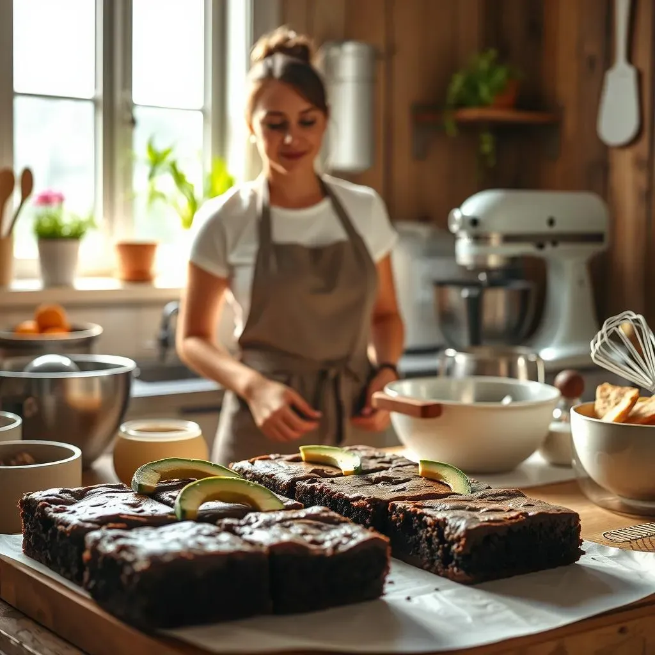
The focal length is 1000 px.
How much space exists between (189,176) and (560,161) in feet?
4.06

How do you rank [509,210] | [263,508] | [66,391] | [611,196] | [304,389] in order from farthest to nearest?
[611,196] → [509,210] → [304,389] → [66,391] → [263,508]

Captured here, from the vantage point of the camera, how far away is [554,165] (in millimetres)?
3381

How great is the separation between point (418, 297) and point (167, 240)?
2.68ft

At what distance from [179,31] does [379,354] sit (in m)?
1.59

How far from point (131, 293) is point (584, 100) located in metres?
1.58

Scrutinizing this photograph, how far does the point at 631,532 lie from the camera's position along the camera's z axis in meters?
1.04

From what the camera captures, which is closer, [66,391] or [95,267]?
[66,391]

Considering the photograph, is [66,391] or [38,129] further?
[38,129]

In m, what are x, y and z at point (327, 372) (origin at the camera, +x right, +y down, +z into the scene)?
(0.00, 0.08, 1.85)

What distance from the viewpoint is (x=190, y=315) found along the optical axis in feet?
6.08

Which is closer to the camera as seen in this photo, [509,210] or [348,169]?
[509,210]

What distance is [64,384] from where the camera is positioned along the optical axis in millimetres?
1311

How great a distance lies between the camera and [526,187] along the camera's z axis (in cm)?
351

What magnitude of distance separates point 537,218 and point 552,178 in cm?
73

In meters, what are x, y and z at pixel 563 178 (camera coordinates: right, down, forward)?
(0.79, -0.50, 3.34)

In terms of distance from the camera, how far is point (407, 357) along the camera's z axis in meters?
3.06

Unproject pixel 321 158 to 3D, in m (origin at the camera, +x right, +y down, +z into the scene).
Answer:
(-0.02, -0.54, 3.21)

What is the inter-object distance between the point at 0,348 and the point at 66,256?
647mm

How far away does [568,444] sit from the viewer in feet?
4.44

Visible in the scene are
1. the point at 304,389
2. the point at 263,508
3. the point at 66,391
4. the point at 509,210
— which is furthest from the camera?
the point at 509,210

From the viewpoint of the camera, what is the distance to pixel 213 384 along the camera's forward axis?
98.7 inches

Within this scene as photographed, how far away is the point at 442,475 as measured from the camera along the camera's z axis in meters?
1.05
